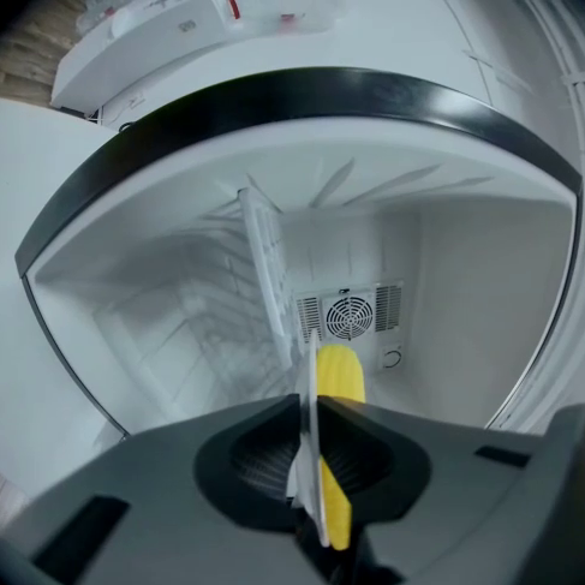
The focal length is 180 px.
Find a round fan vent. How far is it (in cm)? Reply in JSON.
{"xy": [351, 317], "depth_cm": 30.9}
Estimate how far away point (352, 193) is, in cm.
11.8
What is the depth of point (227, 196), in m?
0.078
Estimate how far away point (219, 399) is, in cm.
28.9
